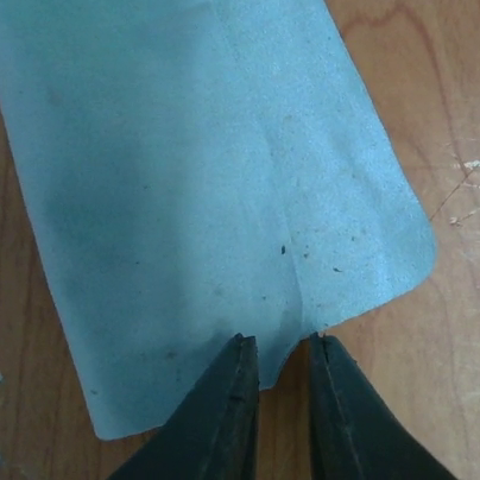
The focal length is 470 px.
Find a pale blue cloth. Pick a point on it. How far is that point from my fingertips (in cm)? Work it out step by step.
Where the fingertips would meet: pixel (283, 366), depth ~ 9.5 cm
Pale blue cloth: pixel (215, 188), depth ~ 10.1 cm
Ahead = object depth - fingertip depth = 10.1 - 9.5 = 0.6 cm
Right of the fingertips ~ -1.5 cm
Down from the fingertips ~ -3.7 cm
Distance = sqrt(ahead**2 + right**2 + down**2) = sqrt(0.6**2 + (-1.5)**2 + (-3.7)**2) = 4.0 cm
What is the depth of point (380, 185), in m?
0.10
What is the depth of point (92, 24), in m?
0.10
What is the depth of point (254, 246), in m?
0.10
